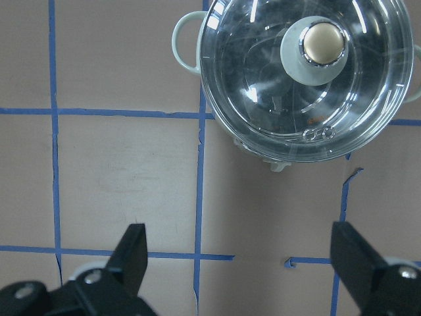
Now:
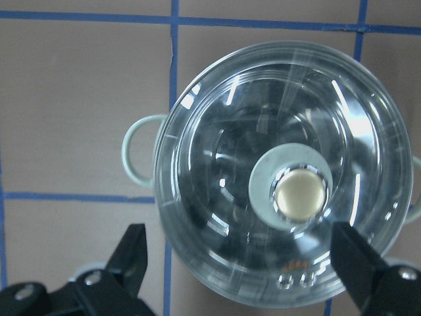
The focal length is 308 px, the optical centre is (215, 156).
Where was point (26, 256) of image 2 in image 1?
[76, 166]
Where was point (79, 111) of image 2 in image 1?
[125, 35]
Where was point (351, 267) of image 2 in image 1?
on the gripper
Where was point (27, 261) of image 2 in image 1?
[77, 171]
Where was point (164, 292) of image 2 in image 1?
[196, 200]
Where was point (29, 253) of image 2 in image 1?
[78, 164]
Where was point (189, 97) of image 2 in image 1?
out of view
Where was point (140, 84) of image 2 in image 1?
[178, 11]
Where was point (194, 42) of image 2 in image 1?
out of view
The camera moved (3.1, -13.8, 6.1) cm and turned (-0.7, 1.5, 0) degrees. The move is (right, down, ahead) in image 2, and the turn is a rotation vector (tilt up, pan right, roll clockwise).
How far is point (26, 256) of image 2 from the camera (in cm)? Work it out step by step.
In image 1: (76, 166)
Lens distortion: small
Corrected for the turn = (76, 166) rotated by (0.7, -1.5, 0) degrees = (66, 162)
Parallax in y = 162 - 256 = -94 px
Pixels from centre = 162 - 156 = 6 px
Depth = (focal length × move down - pixels from centre × move ahead) / parallax = (308 × (-13.8) - 6 × 6.1) / (-94) = (-4250.4 - 36.6) / (-94) = -4287 / (-94) = 45.6 cm
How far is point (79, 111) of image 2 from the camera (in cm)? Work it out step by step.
In image 1: (125, 35)
Lens distortion: small
Corrected for the turn = (125, 35) rotated by (0.7, -1.5, 0) degrees = (116, 30)
Parallax in y = 30 - 111 = -81 px
Pixels from centre = 30 - 156 = -126 px
Depth = (focal length × move down - pixels from centre × move ahead) / parallax = (308 × (-13.8) - (-126) × 6.1) / (-81) = (-4250.4 - (-768.6)) / (-81) = -3481.8 / (-81) = 43.0 cm
